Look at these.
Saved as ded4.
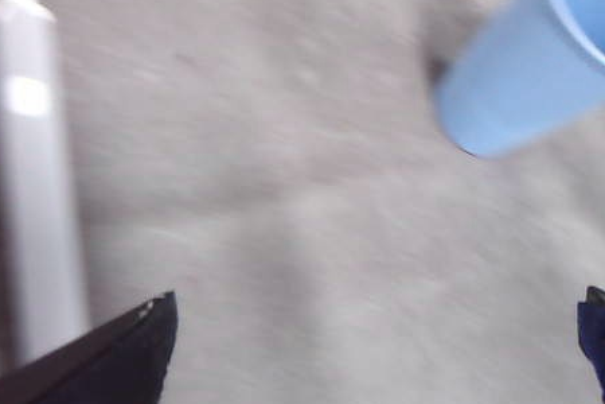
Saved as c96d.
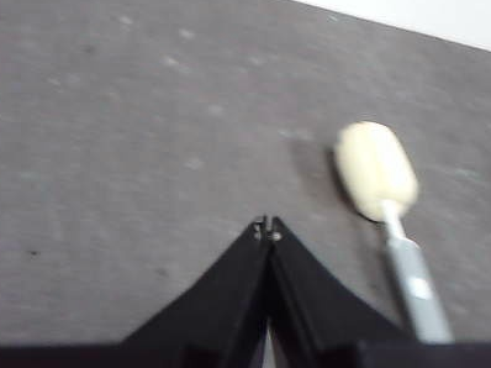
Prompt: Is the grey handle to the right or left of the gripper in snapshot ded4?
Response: left

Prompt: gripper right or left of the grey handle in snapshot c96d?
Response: left

